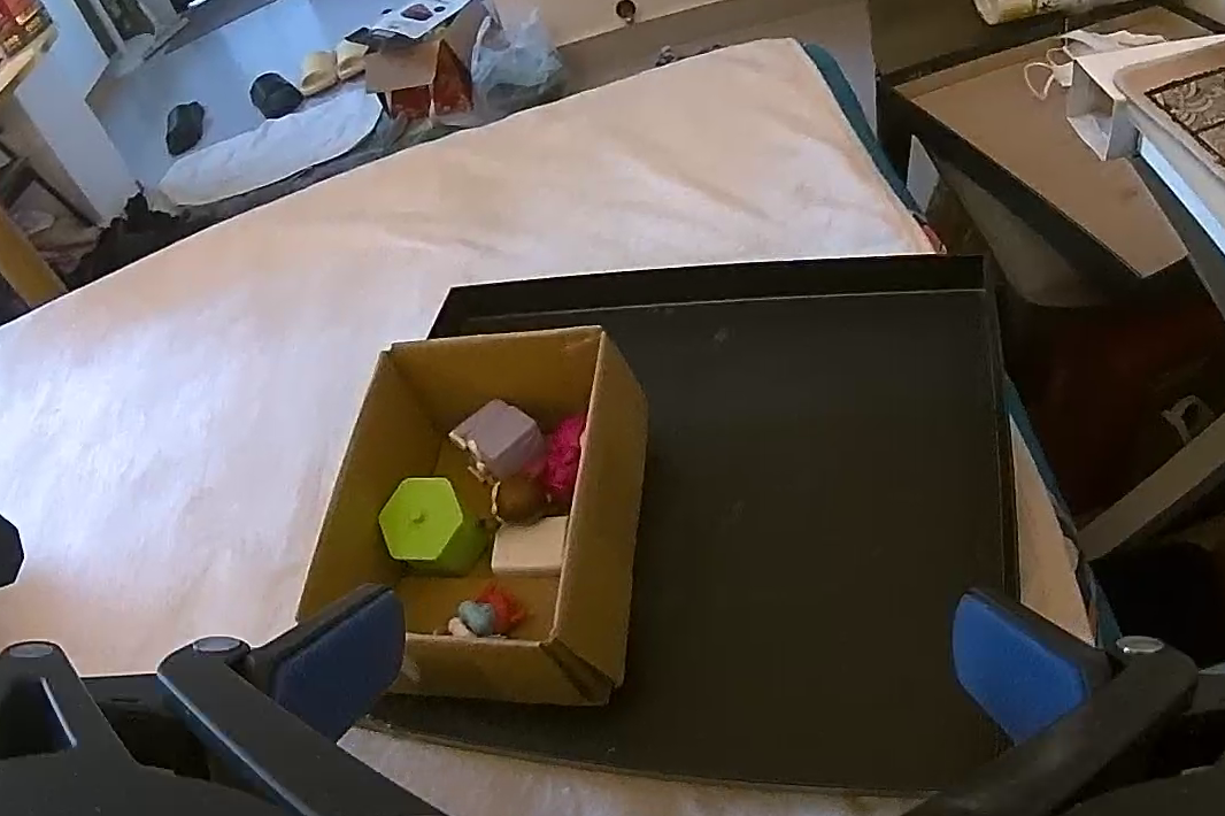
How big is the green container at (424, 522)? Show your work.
Actual size ≈ 7.0 cm
Opposite edges: (397, 485), (460, 575)
Size in the image = sqrt((460 - 397)^2 + (575 - 485)^2) = 110 px
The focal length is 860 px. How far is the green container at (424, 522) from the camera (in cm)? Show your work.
Depth = focal length * actual size / size in the image = 860 * 7.0 / 110 = 54.7 cm
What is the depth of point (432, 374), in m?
0.57
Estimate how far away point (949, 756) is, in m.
0.41
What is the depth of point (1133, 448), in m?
0.84
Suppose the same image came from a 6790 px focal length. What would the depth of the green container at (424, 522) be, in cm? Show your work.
Depth = focal length * actual size / size in the image = 6790 * 7.0 / 110 = 432.1 cm
